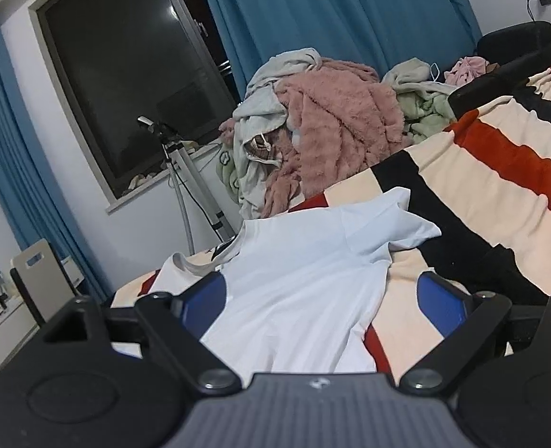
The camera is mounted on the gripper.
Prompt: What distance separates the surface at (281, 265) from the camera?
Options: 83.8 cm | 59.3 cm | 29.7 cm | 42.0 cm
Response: 59.3 cm

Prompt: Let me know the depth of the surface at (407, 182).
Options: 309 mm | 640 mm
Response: 640 mm

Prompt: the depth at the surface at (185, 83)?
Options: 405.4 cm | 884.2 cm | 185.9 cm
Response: 185.9 cm

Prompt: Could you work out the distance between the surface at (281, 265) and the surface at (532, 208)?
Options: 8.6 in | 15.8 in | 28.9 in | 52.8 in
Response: 15.8 in

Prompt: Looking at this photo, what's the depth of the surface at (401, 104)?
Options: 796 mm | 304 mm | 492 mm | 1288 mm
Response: 1288 mm

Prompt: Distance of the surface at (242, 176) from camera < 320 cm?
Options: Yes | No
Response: Yes

